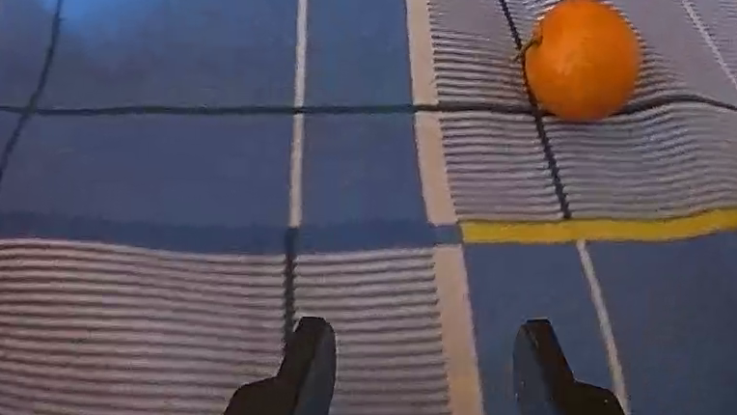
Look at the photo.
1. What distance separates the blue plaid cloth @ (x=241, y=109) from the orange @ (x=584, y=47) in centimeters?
10.6 cm.
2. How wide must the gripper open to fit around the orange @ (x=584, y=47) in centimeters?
3.6 cm.
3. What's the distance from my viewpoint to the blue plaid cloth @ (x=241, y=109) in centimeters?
17.7 cm.
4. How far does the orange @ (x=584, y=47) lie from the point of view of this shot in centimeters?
17.2 cm.
